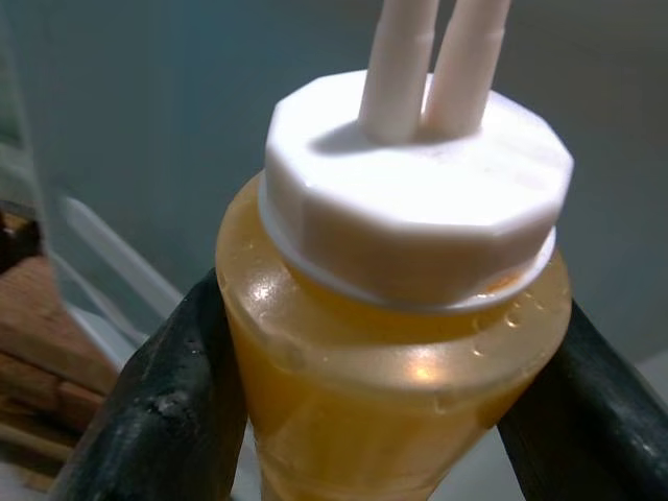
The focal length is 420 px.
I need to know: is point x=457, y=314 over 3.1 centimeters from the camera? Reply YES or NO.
YES
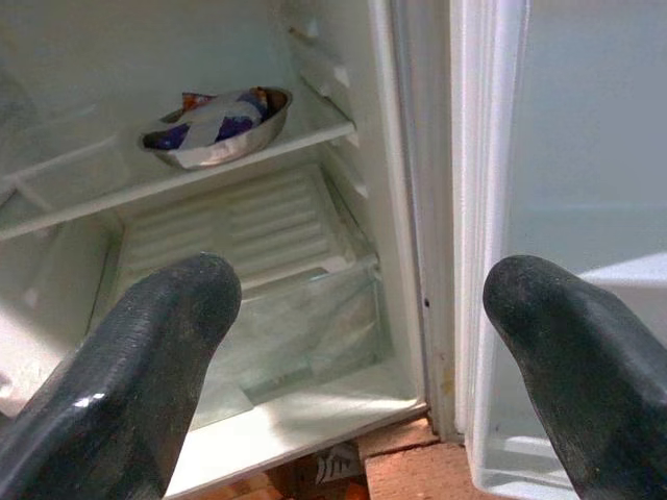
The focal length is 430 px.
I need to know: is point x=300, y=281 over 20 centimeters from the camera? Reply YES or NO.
YES
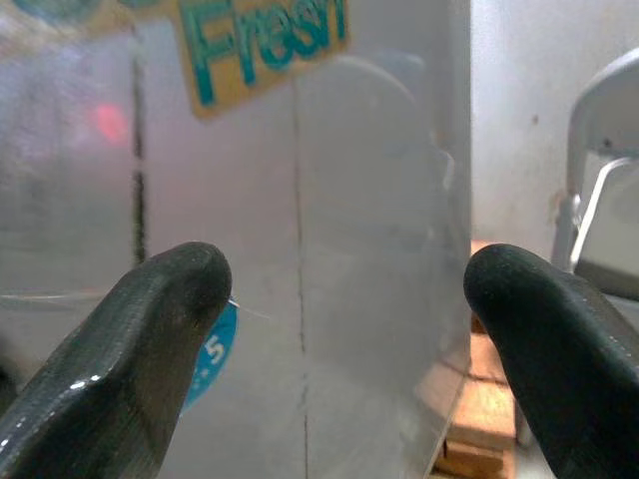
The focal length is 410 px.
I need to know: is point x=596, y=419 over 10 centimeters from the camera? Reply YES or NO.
NO
